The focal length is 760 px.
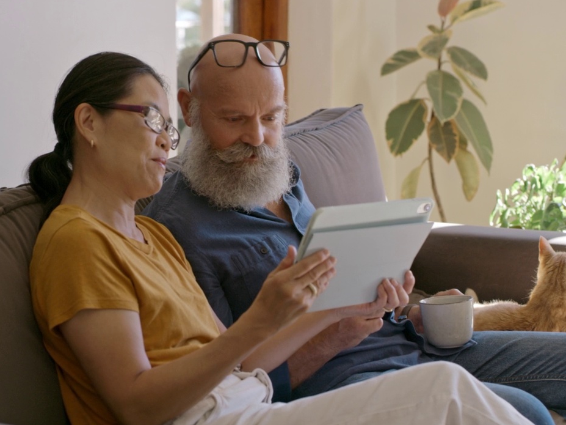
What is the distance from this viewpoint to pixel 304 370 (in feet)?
5.18

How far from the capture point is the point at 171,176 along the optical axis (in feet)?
5.71

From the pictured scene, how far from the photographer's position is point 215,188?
5.42 ft

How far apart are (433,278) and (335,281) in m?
1.15

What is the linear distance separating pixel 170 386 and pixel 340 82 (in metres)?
2.82

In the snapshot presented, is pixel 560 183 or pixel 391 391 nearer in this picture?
pixel 391 391

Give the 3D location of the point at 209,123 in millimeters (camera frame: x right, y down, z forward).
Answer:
(-166, -201, 1709)

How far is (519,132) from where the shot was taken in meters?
4.05

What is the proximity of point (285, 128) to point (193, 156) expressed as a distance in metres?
0.66

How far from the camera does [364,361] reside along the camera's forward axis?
1.63 m

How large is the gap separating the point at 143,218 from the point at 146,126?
250 mm

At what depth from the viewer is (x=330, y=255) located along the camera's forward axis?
1157 millimetres

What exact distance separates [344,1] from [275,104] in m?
2.16

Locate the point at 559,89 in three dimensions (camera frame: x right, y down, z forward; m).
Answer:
(1.41, -0.63, 3.93)

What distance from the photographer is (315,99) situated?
3.68m

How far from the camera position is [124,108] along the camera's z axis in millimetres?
1319

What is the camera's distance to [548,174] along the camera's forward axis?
116 inches

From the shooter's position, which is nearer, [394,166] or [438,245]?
[438,245]

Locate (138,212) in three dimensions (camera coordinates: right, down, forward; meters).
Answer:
(-0.31, 0.00, 1.62)

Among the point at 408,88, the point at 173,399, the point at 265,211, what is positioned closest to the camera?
the point at 173,399

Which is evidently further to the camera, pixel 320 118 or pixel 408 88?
pixel 408 88

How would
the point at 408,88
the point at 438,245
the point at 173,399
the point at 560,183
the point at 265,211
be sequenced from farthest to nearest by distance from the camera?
1. the point at 408,88
2. the point at 560,183
3. the point at 438,245
4. the point at 265,211
5. the point at 173,399

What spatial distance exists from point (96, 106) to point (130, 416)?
1.74 ft
